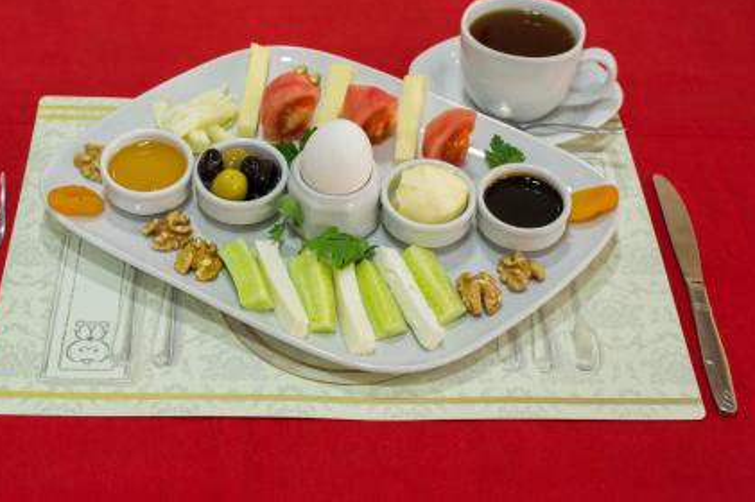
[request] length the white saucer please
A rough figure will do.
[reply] 6 inches.
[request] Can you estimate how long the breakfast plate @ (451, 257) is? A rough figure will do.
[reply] 13 inches.
